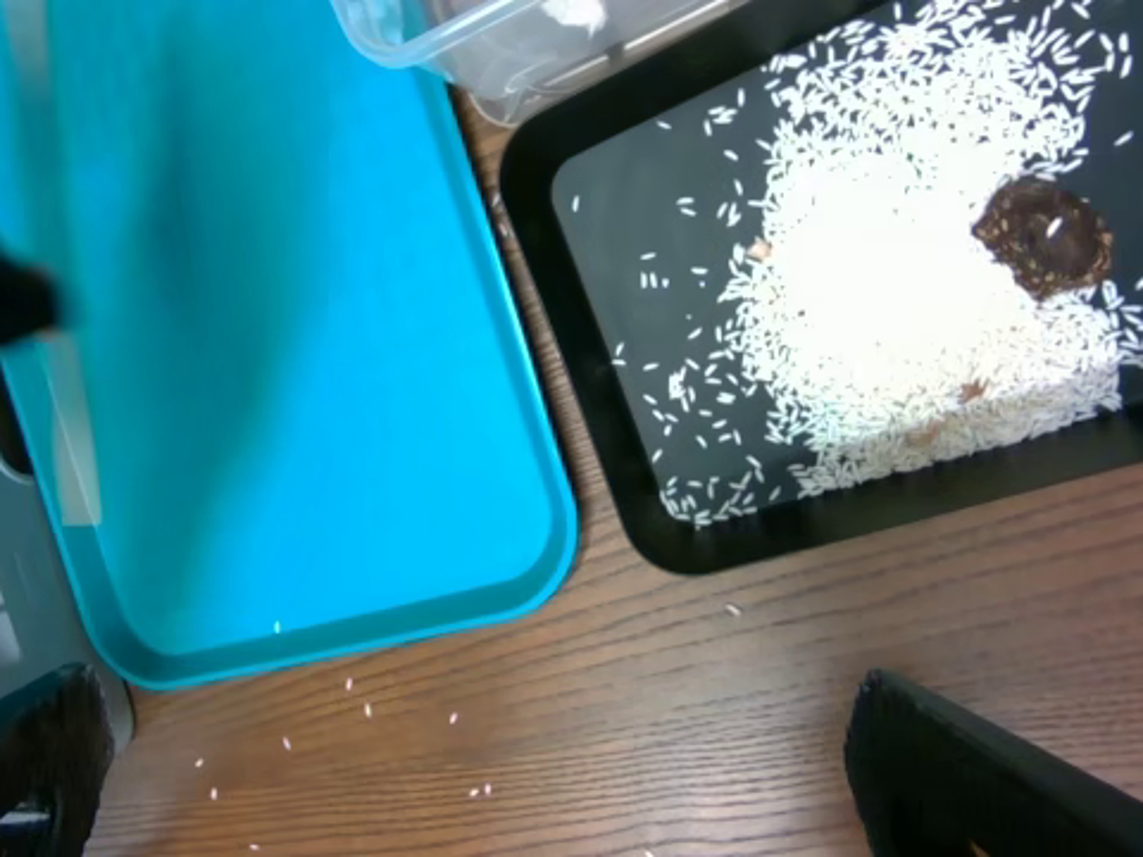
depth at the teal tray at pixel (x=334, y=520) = 39.1 centimetres.
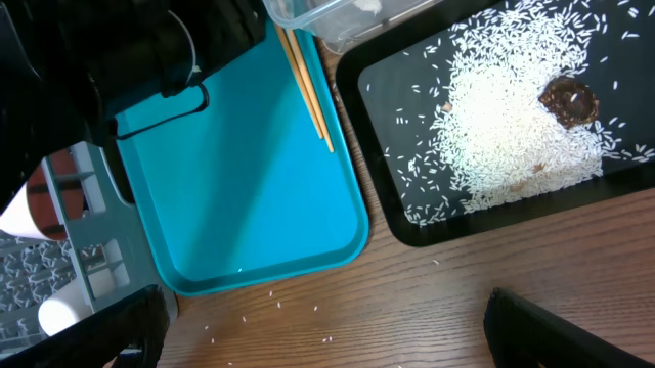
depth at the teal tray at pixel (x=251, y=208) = 39.5 centimetres.
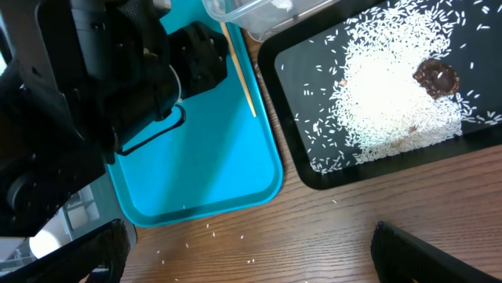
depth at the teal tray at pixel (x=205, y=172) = 39.0 centimetres.
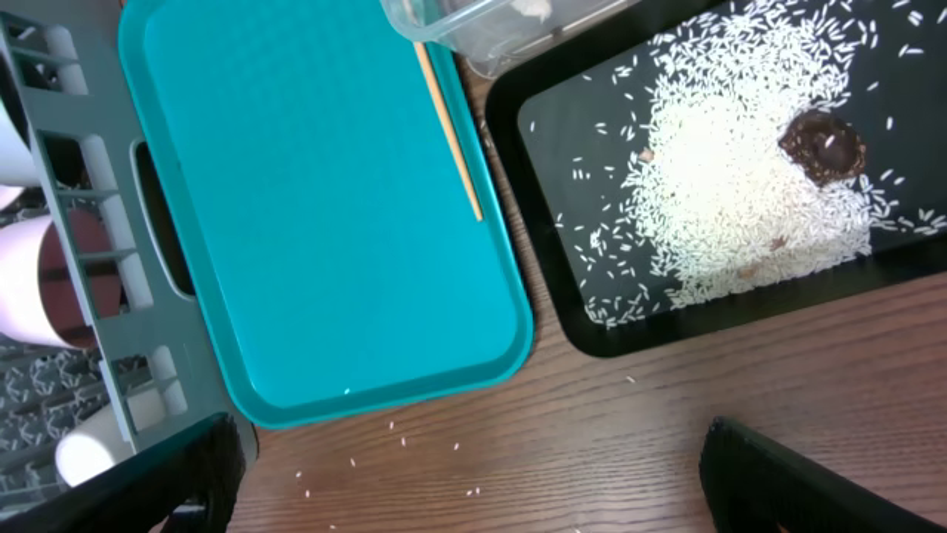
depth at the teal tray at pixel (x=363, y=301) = 39.5 centimetres.
